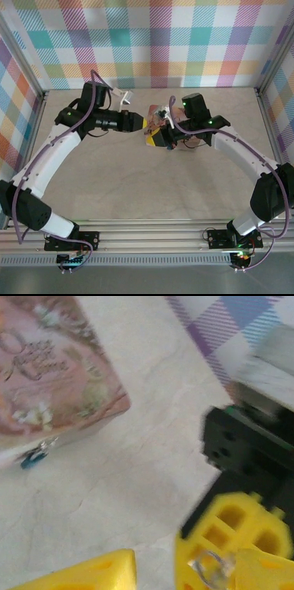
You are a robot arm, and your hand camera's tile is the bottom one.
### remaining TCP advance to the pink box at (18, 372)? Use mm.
247 millimeters

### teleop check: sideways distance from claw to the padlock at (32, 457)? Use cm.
left: 16.5 centimeters

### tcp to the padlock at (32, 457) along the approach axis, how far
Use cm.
22.6 centimeters

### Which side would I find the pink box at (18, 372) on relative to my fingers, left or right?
left

